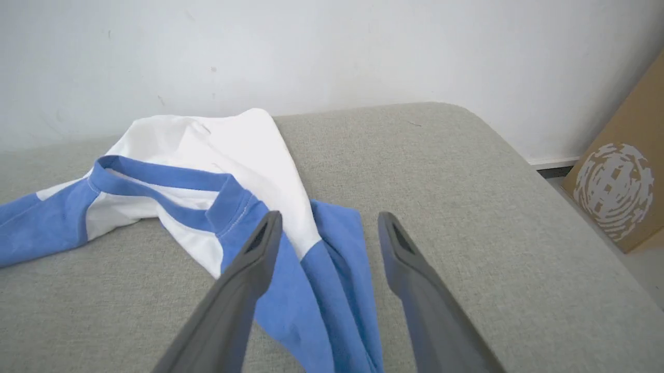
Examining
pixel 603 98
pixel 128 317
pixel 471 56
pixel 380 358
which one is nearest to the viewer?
pixel 380 358

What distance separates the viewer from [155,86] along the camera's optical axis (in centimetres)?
49.1

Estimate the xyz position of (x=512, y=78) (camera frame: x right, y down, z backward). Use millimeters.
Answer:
(404, -240, -553)

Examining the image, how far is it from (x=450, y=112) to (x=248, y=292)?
1.460 ft

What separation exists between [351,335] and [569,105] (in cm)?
80.9

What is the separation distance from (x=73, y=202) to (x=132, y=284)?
0.327 ft

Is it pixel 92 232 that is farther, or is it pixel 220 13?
pixel 220 13

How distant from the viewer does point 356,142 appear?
34.8 centimetres

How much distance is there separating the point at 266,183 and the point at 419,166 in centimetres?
18.1

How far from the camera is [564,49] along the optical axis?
1.690ft

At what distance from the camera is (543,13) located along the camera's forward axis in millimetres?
460

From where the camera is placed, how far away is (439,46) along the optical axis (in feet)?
1.606

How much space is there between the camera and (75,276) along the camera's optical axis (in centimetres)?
21.0

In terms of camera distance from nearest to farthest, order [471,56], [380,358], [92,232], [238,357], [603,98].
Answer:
[238,357] < [380,358] < [92,232] < [471,56] < [603,98]

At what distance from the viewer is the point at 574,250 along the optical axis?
225 millimetres

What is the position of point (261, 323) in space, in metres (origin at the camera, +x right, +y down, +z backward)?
(-0.047, 0.094, -0.173)

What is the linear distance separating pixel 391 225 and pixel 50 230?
12.23 inches

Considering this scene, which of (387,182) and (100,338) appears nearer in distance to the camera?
(100,338)

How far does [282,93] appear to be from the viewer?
528mm

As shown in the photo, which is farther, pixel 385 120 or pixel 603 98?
pixel 603 98

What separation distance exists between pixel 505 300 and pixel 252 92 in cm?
52.2

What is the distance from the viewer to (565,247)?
227 millimetres

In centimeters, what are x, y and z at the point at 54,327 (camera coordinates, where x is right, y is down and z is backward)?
(-21.0, 10.8, -18.2)
